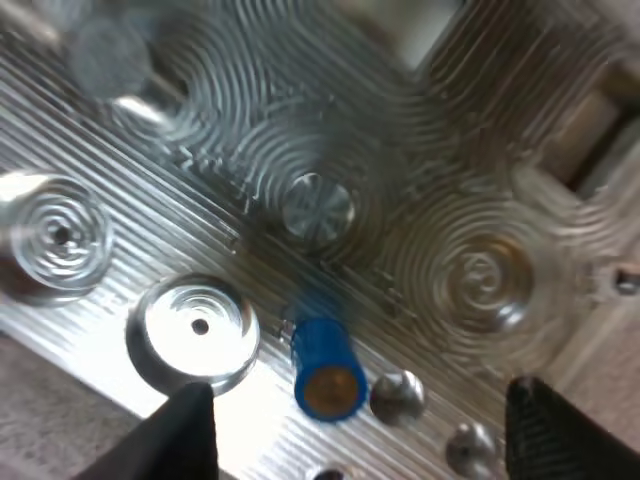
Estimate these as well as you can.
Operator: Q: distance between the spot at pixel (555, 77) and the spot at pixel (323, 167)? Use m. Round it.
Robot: They're about 0.07 meters apart.
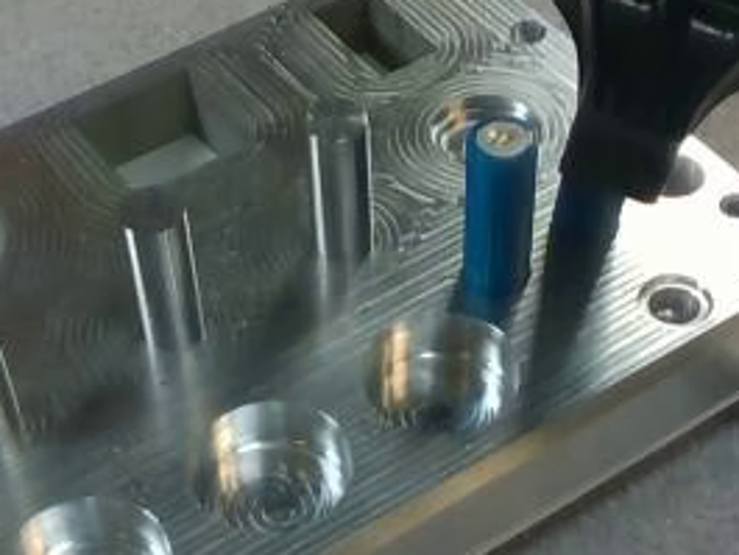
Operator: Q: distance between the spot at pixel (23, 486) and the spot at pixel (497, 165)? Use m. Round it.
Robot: They're about 0.14 meters apart.
